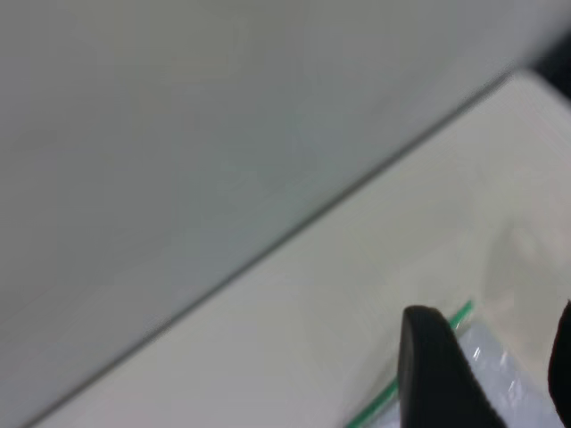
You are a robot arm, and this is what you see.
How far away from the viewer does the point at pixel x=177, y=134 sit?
38.6 cm
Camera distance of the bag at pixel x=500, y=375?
63.0 cm
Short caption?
Blurry close-up of a gripper over a pale surface
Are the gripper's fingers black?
Yes, they are black.
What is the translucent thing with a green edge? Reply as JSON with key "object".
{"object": "plastic bag"}
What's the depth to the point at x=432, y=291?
67.2 cm
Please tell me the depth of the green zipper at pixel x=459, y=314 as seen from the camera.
65.9 cm
